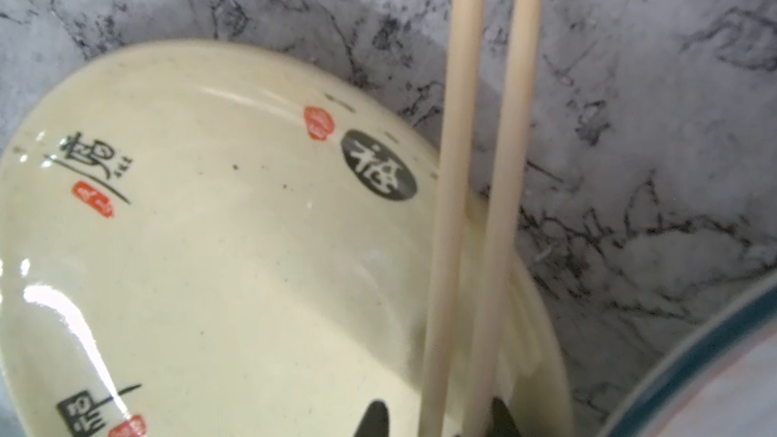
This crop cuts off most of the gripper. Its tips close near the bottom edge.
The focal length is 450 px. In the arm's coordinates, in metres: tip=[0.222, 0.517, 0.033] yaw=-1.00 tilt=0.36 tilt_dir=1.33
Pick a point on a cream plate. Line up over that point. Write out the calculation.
Cream plate: at (209, 218)
Going straight down, the gripper lands at: (439, 430)
Error right in the image: about -0.059 m
Error up in the image: about 0.036 m
Image right, in the arm's axes = (cos(yaw), sin(yaw)) = (cos(-1.00), sin(-1.00)) = (0.540, -0.841)
Image up, in the arm's axes = (-sin(yaw), cos(yaw)) = (0.841, 0.540)
Move = error right * image right + error up * image up = -0.059 * (0.540, -0.841) + 0.036 * (0.841, 0.540) = (-0.002, 0.069) m
Target = tip + move = (0.222, 0.517) + (-0.002, 0.069) = (0.220, 0.586) m
Length of the move = sqrt((-0.002)^2 + 0.069^2) = 0.069 m
Lined up before moving (within 0.02 m)? 0.069 >= 0.02, so no
